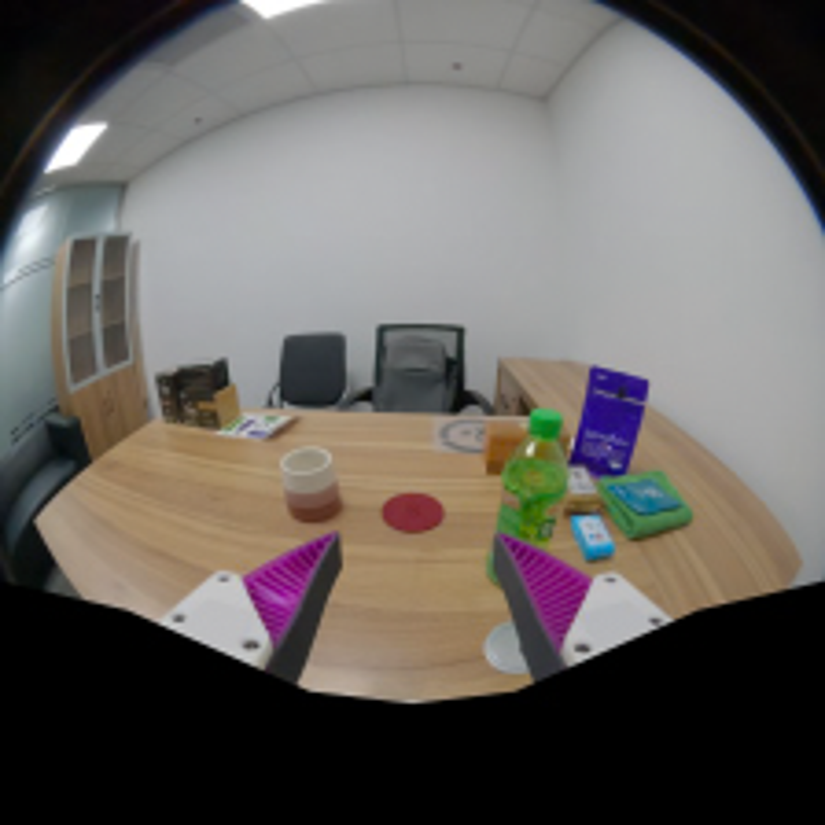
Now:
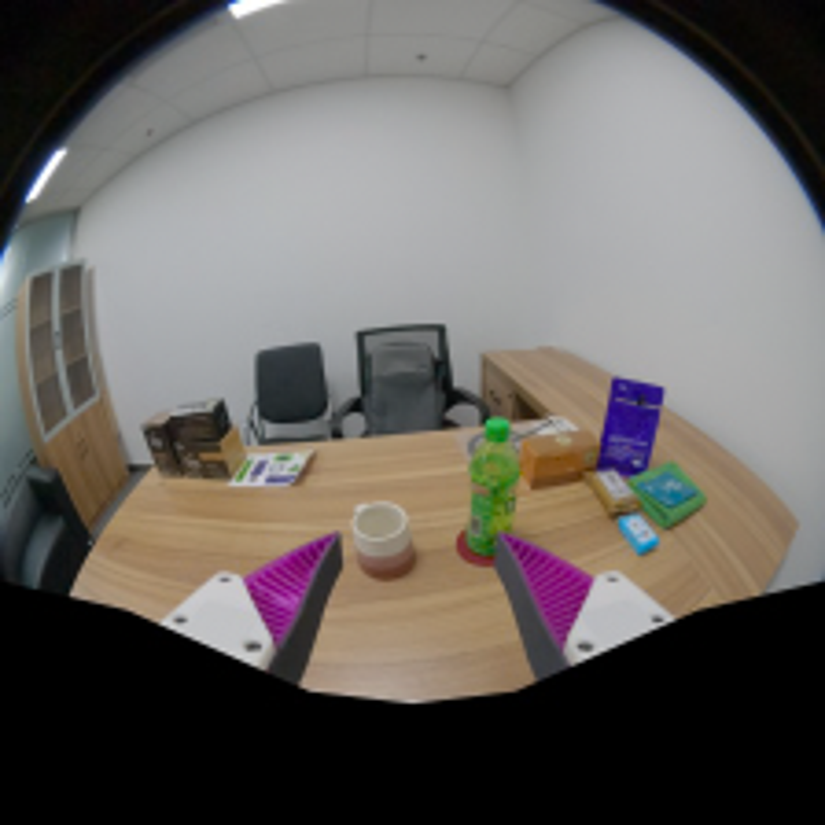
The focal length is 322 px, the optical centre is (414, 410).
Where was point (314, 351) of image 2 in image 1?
[338, 341]
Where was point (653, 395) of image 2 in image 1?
[637, 389]
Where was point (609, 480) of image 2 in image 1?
[573, 476]
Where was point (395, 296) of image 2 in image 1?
[423, 297]
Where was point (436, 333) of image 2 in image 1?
[455, 334]
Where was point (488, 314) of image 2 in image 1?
[513, 323]
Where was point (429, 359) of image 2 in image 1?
[441, 356]
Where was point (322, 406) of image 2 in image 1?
[338, 393]
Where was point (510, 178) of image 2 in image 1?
[544, 190]
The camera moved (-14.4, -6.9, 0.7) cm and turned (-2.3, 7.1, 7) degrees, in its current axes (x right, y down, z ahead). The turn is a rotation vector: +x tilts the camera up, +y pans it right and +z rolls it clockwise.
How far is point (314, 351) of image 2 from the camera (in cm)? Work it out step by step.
Match in image 1: (338, 341)
Lens distortion: small
Without the rotation = (338, 341) rotated by (2.3, -7.1, -7) degrees = (284, 337)
Shift in x = 284 - 314 = -30 px
Pixels from centre = 284 - 414 = -130 px
Depth = (focal length × move right - pixels from centre × move ahead) / shift = (322 × (-14.4) - (-130) × 0.7) / (-30) = (-4636.8 - (-91)) / (-30) = -4545.8 / (-30) = 151.5 cm
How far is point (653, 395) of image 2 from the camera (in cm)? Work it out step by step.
Match in image 1: (637, 389)
Lens distortion: too large to triangulate
Estimated depth ≈ 48.5 cm
